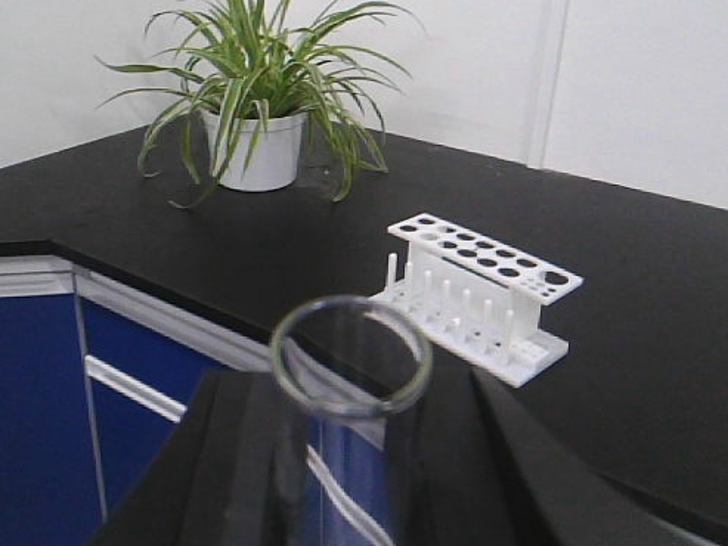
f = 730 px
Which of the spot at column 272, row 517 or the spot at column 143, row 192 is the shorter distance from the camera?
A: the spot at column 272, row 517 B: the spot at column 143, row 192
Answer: A
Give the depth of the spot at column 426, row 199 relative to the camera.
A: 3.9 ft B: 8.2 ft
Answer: A
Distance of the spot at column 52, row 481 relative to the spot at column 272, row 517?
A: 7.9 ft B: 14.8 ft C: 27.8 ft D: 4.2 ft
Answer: D
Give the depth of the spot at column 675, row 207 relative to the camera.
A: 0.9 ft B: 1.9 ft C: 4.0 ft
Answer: C
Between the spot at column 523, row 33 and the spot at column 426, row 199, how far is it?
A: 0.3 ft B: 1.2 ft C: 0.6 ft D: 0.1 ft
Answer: B
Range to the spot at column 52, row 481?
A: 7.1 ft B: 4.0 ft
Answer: B
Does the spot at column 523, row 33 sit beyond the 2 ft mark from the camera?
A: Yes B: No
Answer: A
